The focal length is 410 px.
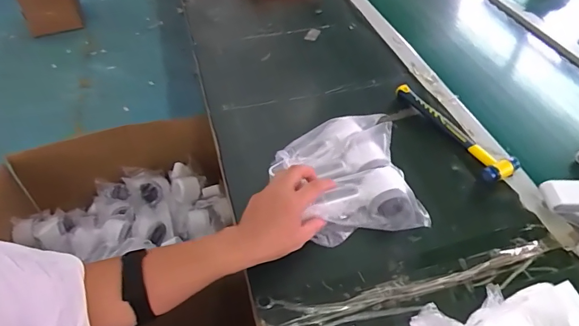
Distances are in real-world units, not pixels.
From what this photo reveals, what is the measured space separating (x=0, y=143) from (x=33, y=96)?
267 mm

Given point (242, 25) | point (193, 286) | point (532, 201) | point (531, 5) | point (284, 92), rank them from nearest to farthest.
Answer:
point (193, 286)
point (532, 201)
point (284, 92)
point (242, 25)
point (531, 5)

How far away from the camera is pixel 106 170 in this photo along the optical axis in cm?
96.5

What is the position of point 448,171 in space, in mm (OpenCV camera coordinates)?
(245, 14, 636)

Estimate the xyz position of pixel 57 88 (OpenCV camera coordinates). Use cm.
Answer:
(-112.9, -36.4, 200.5)

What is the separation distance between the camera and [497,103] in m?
1.485

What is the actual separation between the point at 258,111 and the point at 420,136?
0.956ft

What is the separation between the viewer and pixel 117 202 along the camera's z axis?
0.945 meters

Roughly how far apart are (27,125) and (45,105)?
0.122 meters

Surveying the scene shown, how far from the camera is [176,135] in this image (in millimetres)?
959

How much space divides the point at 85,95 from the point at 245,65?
4.785 feet

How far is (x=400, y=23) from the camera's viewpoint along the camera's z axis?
1687 mm

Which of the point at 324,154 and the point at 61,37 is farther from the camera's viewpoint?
the point at 61,37

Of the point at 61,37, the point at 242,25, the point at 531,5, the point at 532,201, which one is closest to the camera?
the point at 532,201

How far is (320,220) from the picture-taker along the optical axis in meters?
0.539

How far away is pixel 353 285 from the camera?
0.510m

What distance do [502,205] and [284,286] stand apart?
33.6 cm

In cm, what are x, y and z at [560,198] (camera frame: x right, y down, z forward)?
(35.5, 4.7, 54.1)

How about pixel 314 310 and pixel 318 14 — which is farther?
pixel 318 14

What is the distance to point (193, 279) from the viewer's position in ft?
1.542

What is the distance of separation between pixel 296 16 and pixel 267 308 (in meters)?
0.720

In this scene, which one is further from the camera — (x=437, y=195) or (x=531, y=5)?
(x=531, y=5)

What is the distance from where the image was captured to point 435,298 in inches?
19.21
